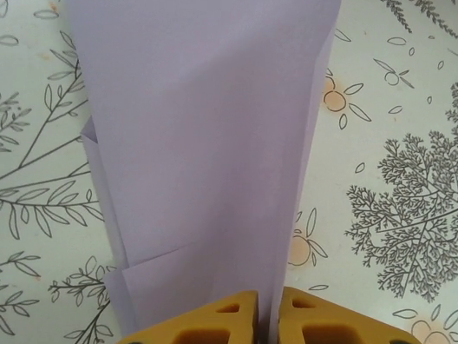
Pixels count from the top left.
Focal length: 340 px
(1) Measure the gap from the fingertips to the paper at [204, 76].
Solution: 7.6cm, roughly.
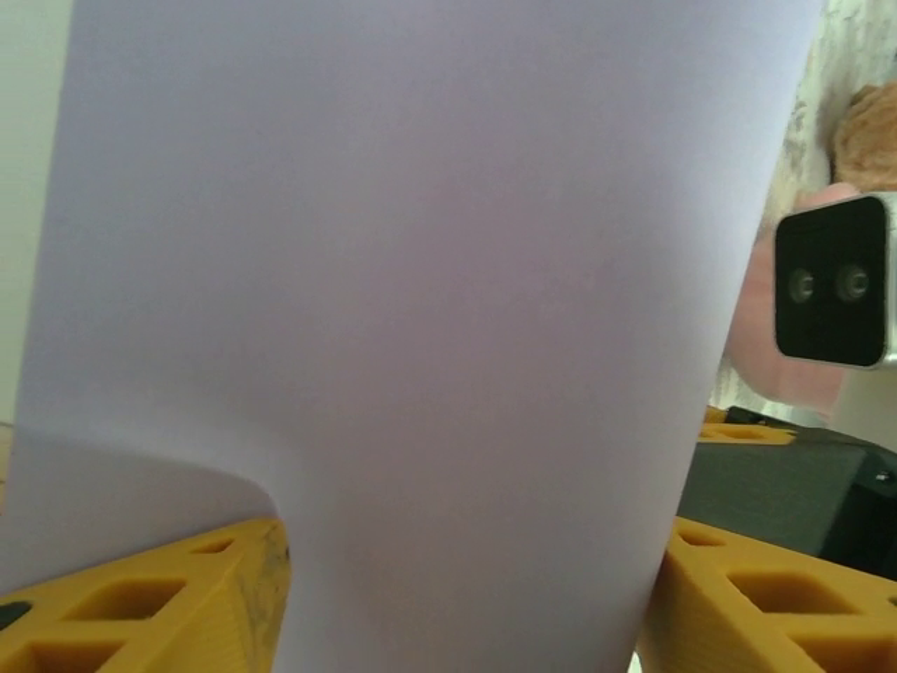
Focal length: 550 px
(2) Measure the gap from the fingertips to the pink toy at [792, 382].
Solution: 24.6cm, roughly.
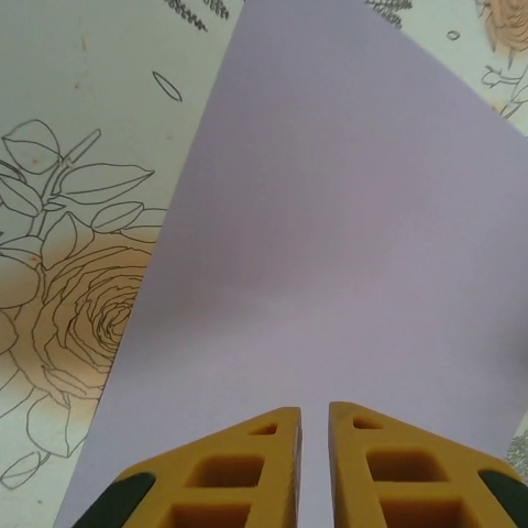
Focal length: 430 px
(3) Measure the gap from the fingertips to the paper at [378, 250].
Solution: 5.8cm, roughly.
